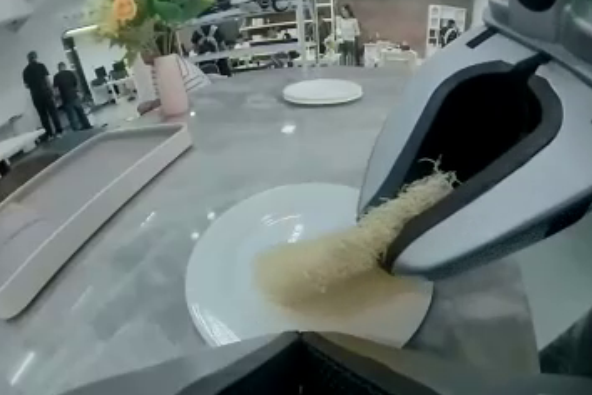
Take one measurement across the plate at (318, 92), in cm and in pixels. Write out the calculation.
Actual size ≈ 15.1 cm
Opposite edges: (283, 92), (362, 92)
Size in pixels = 362 - 283 = 79 px
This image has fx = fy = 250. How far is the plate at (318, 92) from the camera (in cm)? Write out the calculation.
Distance = focal length · actual size / size in pixels = 250 · 15.1 / 79 = 47.8 cm
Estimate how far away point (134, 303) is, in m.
0.148
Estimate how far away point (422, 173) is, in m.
0.094
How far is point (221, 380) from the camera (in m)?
0.067
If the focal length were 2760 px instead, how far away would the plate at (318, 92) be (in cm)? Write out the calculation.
Distance = focal length · actual size / size in pixels = 2760 · 15.1 / 79 = 527.5 cm
